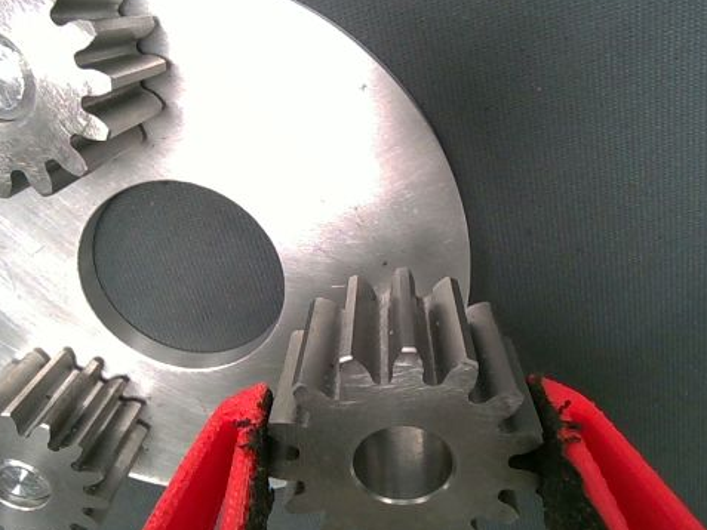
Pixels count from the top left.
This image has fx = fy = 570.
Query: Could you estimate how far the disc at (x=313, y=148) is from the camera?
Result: 10.9 cm
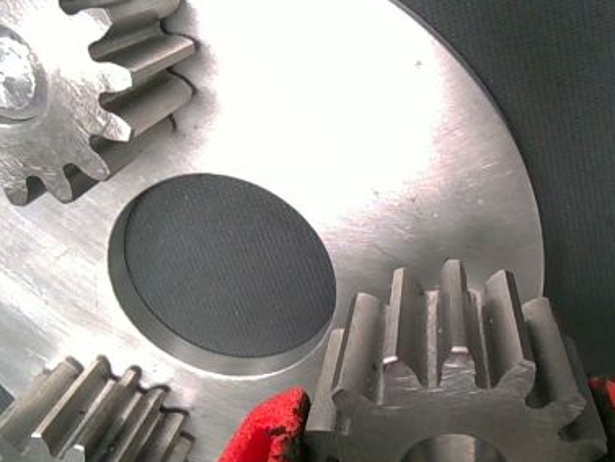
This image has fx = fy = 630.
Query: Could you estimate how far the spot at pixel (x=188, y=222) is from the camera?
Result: 12.8 cm
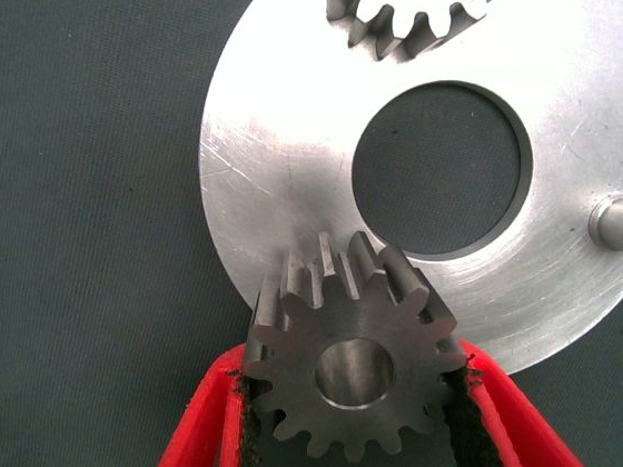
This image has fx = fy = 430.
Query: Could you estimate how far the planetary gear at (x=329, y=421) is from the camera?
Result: 8.2 cm
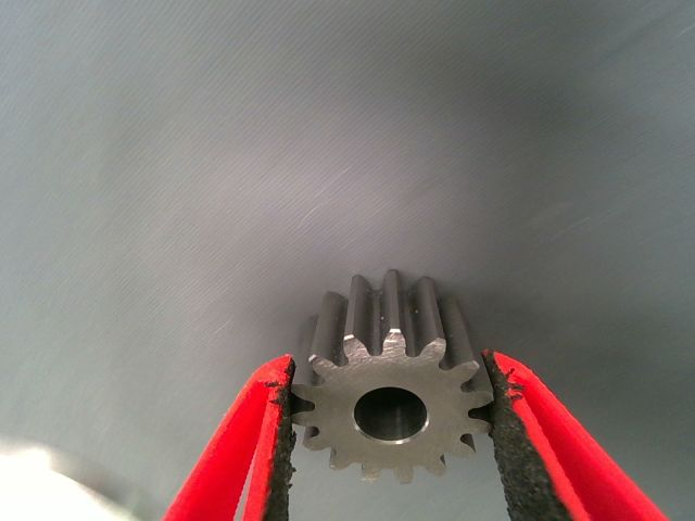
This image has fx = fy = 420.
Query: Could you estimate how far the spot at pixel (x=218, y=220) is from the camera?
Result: 9.9 cm
